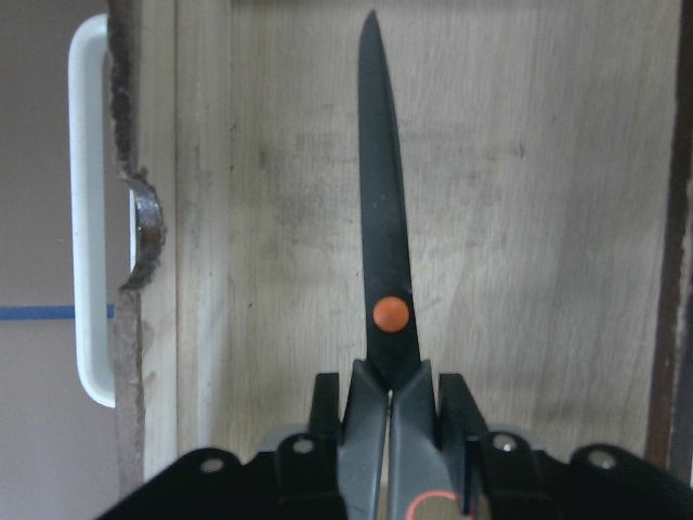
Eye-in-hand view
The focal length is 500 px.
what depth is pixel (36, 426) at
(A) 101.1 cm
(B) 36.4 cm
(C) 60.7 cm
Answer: B
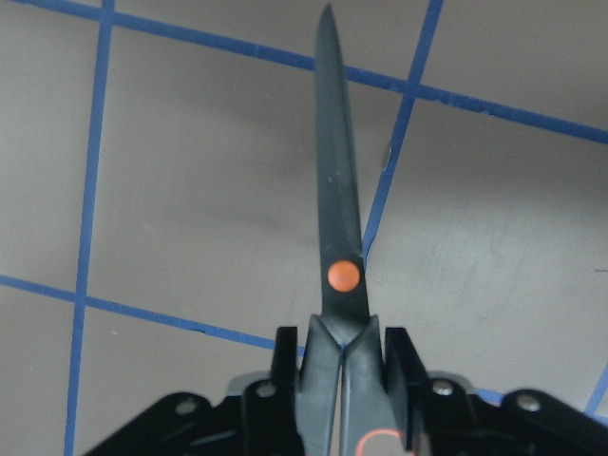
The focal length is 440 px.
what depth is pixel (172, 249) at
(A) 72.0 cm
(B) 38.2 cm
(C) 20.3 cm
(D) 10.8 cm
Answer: B
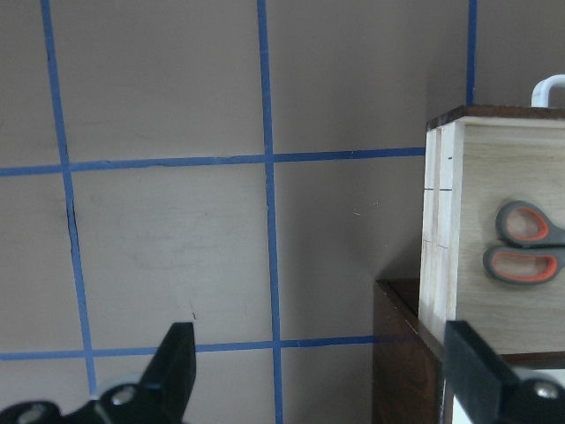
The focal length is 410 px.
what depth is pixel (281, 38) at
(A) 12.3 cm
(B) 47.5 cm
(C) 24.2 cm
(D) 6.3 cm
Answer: B
